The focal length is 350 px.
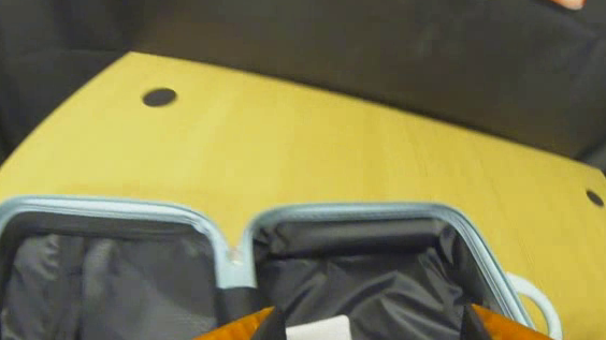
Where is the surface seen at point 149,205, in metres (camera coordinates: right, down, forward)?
(-0.122, 0.030, 0.252)

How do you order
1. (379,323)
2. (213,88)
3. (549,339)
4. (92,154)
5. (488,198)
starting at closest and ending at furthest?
(549,339) < (379,323) < (92,154) < (488,198) < (213,88)

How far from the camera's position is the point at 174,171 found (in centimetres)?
38.5

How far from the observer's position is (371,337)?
0.838 ft

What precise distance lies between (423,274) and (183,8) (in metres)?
0.563

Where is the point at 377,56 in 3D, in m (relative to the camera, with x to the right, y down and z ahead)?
(0.113, -0.209, 0.516)

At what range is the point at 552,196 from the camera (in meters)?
0.489

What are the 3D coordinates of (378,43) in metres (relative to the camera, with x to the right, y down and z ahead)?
(0.111, -0.228, 0.498)

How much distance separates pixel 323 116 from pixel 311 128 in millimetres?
47

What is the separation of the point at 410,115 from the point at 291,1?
312 mm

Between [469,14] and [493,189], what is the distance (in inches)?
12.57

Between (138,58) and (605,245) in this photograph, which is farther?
(138,58)

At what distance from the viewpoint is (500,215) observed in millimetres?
427

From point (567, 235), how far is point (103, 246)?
60.4 cm

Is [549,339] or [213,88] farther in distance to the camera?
[213,88]

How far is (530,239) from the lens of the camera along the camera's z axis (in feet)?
1.299

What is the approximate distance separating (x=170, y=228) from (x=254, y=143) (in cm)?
22.0

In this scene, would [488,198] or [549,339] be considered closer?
[549,339]

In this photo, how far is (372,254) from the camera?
0.320 meters

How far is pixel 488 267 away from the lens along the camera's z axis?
26.9 cm

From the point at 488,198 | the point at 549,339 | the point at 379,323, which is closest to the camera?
the point at 549,339

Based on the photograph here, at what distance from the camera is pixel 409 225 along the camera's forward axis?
30.9cm

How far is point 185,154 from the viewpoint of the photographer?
1.343ft
